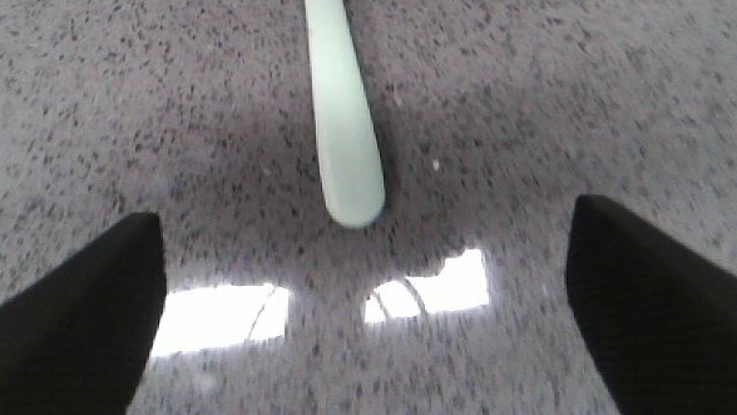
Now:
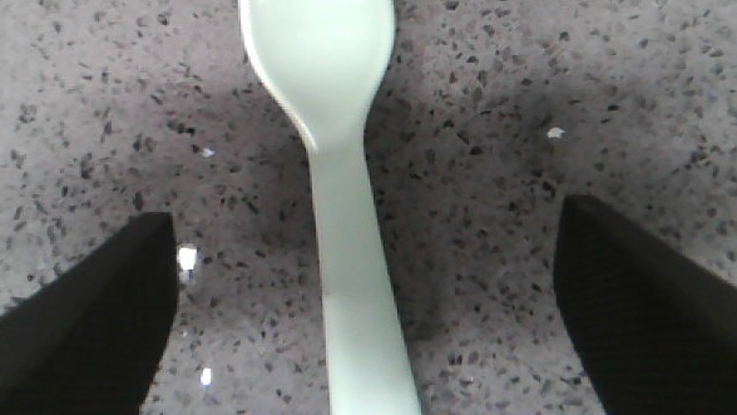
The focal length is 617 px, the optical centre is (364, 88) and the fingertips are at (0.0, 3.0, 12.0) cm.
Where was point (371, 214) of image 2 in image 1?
out of view
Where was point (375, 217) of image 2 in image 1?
out of view
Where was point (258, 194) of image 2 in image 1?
out of view
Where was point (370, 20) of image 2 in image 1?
out of view
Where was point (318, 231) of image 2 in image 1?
[306, 1]
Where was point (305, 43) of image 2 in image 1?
out of view
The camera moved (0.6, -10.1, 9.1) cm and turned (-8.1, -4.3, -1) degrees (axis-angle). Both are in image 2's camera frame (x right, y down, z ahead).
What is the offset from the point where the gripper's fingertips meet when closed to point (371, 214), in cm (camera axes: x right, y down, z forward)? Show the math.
Match in image 1: out of view, so can't triangulate
Estimated depth ≈ 13.8 cm
Right of the camera = (x − centre x) × depth / focal length = (371 − 364) × 13.8 / 617 = 0.2 cm
Down from the camera = (y − centre y) × depth / focal length = (214 − 88) × 13.8 / 617 = 2.8 cm
Offset = (right, down, depth) − fingertips = (0.2, 2.8, 13.8) − (0.0, 3.0, 12.0) = (0.2, -0.2, 1.8) cm
Between the fingers? no
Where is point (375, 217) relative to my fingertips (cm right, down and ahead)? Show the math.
Match in image 1: out of view, so can't triangulate
Estimated depth ≈ 14.0 cm
Right of the camera = (x − centre x) × depth / focal length = (375 − 364) × 14.0 / 617 = 0.2 cm
Down from the camera = (y − centre y) × depth / focal length = (217 − 88) × 14.0 / 617 = 2.9 cm
Offset = (right, down, depth) − fingertips = (0.2, 2.9, 14.0) − (0.0, 3.0, 12.0) = (0.2, -0.1, 2.0) cm
Between the fingers? no
